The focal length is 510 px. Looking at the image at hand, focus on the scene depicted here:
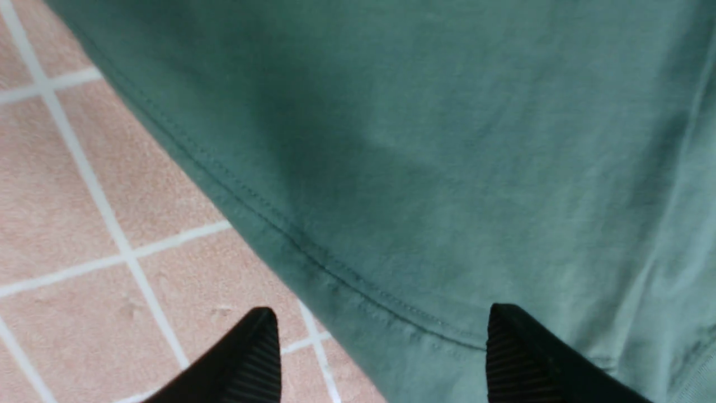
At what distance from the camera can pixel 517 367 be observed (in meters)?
0.098

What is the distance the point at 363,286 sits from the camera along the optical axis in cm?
16.0

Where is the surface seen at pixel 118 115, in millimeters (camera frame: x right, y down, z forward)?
(-62, -24, 126)

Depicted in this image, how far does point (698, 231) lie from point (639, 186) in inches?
1.41

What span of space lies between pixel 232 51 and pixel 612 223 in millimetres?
136

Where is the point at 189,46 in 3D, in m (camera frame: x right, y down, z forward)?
(-0.042, -0.038, 0.119)

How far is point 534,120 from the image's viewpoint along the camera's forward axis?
0.153 metres

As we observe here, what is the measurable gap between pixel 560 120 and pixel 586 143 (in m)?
0.013

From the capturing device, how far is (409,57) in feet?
0.448

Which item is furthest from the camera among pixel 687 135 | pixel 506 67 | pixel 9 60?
pixel 687 135

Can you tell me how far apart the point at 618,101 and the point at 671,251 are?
0.066m

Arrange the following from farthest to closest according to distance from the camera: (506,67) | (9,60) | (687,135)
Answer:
1. (687,135)
2. (506,67)
3. (9,60)

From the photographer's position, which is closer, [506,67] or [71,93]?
[71,93]

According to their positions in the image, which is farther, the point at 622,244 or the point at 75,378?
the point at 622,244

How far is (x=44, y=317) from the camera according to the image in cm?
14.0

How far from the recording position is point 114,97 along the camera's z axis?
0.125 meters

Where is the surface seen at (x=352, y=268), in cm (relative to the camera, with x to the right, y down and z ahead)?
(-0.5, 1.8, 15.6)

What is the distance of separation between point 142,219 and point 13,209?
3.0 centimetres

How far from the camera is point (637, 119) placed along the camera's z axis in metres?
0.162

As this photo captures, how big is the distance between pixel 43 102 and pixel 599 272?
0.179 metres

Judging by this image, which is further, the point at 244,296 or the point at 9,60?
the point at 244,296

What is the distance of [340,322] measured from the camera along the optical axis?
16.2cm

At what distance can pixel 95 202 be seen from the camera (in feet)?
0.434
